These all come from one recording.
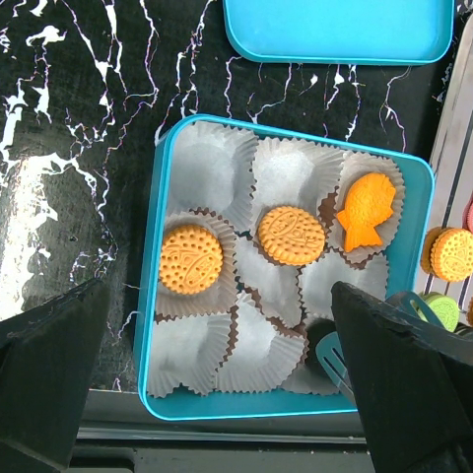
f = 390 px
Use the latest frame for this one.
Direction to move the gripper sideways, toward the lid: right.
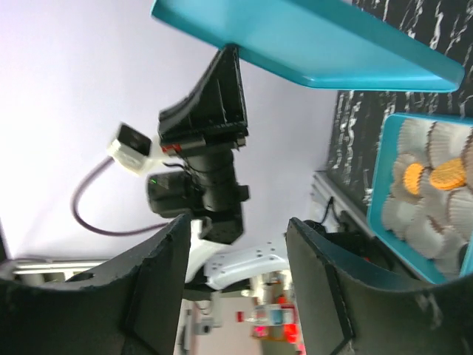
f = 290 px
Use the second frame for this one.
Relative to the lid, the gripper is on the left.
